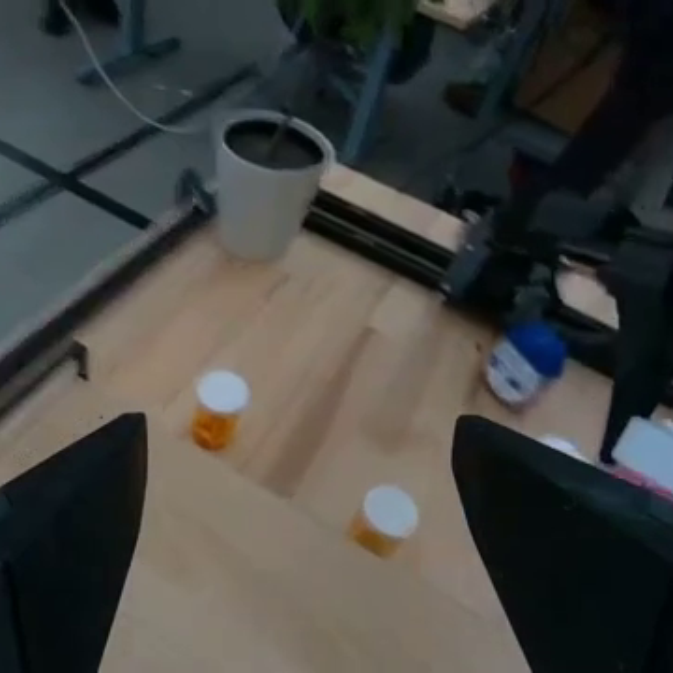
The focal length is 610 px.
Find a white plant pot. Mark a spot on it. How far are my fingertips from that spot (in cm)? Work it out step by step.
Where the fingertips would meet: at (312, 448), depth: about 11.0 cm
White plant pot: at (266, 195), depth: about 67.6 cm
Ahead = object depth - fingertip depth = 67.6 - 11.0 = 56.6 cm
Right of the fingertips: about 0.1 cm
Down from the fingertips: about -18.3 cm
Distance = sqrt(ahead^2 + right^2 + down^2) = sqrt(56.6^2 + 0.1^2 + (-18.3)^2) = 59.5 cm
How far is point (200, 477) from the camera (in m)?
0.37
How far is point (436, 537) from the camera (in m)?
0.54
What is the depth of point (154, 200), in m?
2.25
